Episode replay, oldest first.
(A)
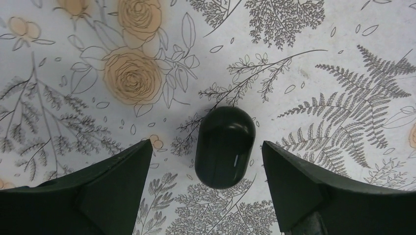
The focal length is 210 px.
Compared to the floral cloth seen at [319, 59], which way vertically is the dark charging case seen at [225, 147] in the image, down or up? down
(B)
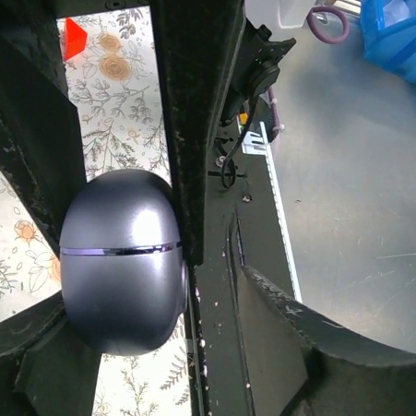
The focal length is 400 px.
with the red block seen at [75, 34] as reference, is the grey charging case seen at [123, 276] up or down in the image down
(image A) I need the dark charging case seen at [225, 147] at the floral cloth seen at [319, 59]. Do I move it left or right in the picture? right
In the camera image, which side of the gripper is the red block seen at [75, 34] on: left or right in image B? left
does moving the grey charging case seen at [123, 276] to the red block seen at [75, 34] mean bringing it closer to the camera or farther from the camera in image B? farther
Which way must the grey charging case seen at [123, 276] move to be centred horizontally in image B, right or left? right
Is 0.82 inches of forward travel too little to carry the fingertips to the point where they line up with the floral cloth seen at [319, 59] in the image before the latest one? yes
